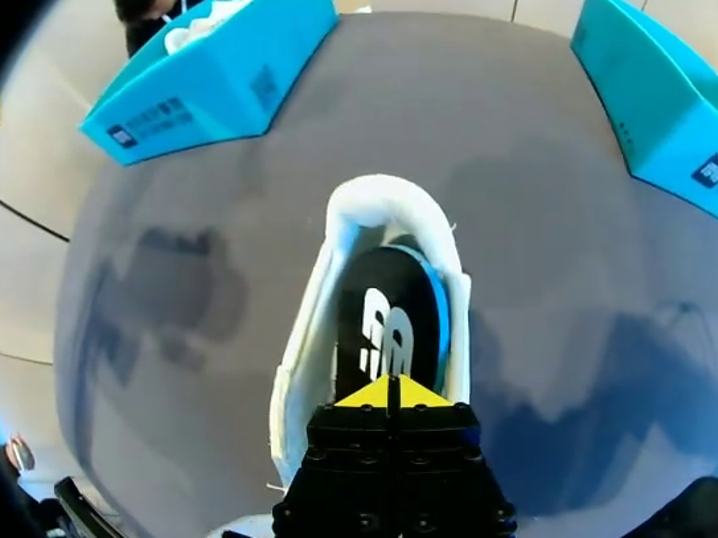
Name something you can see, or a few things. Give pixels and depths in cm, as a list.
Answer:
- insole (397, 321): 11.2 cm

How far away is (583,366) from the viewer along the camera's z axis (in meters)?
0.152

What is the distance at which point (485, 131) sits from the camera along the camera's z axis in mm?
222

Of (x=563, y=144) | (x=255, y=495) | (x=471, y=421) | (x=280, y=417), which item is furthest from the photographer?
(x=563, y=144)

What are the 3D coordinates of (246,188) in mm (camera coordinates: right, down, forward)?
(-115, -80, 257)

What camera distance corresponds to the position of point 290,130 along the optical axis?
268 millimetres

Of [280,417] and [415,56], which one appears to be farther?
[415,56]

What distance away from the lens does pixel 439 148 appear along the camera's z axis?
0.225 metres

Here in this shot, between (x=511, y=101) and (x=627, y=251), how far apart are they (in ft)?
0.648

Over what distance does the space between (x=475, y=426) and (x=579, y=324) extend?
0.541 feet

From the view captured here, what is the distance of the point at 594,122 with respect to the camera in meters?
0.203

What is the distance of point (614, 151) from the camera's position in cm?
18.9

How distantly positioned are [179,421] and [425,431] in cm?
26.8

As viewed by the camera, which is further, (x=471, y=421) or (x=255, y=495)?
(x=255, y=495)

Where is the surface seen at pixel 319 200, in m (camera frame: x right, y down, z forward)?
(-0.035, -0.059, 0.234)

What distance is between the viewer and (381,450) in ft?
0.222

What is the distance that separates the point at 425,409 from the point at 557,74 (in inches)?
16.38

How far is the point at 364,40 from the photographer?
1.001 feet
